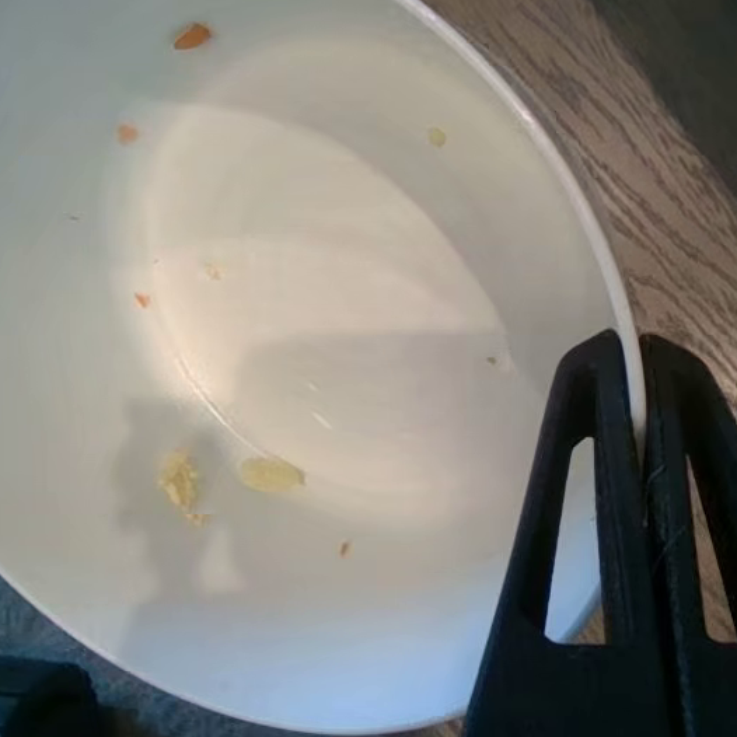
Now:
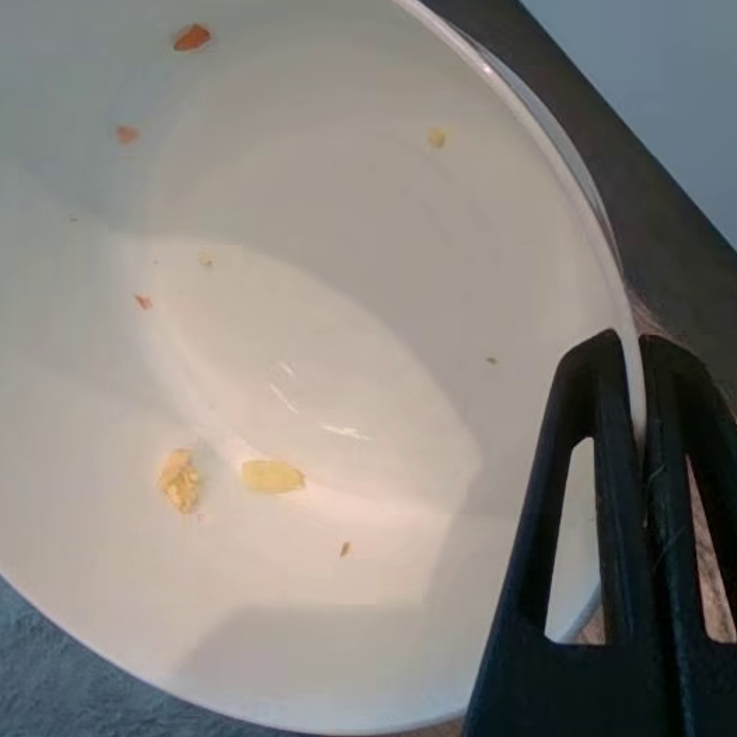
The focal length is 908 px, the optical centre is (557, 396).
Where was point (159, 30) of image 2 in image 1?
moved
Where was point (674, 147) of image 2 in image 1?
out of view
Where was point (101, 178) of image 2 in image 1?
moved
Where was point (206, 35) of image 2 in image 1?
moved
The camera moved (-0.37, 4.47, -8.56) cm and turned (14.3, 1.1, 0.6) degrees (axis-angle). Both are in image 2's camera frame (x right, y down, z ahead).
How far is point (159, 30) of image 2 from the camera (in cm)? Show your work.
In image 1: it moved, so can't triangulate
Depth ~ 14.0 cm
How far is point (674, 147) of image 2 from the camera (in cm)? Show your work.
In image 1: out of view, so can't triangulate
Depth ~ 67.7 cm
